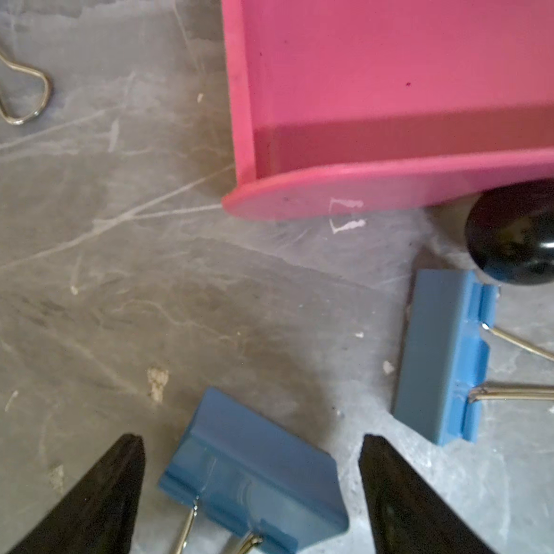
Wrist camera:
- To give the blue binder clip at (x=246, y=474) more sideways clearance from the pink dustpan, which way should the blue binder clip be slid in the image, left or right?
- left
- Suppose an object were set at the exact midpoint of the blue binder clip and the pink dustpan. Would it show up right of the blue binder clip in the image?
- yes
